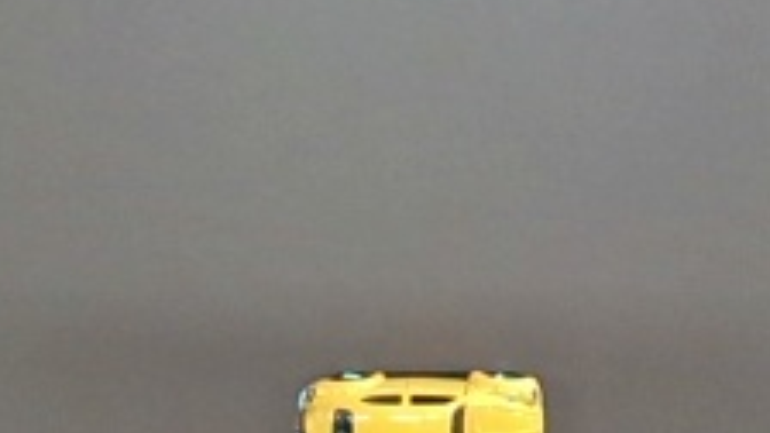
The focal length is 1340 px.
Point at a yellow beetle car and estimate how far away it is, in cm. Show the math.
Position in the image: (369, 427)
Edges: (297, 427), (541, 427)
Apparent size = 541 - 297 = 244 px
Real size ≈ 10.7 cm
Depth = focal length · real size / apparent size = 1340 · 10.7 / 244 = 58.8 cm
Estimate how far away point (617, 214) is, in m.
0.590
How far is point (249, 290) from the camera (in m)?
0.607
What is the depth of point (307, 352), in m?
0.607
